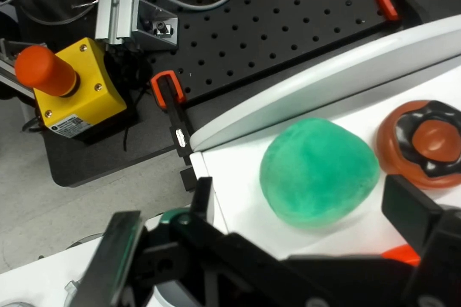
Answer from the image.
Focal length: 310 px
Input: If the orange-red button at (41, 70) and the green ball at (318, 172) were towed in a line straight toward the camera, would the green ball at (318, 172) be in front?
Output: yes
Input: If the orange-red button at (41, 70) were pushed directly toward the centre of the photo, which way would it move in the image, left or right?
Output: right
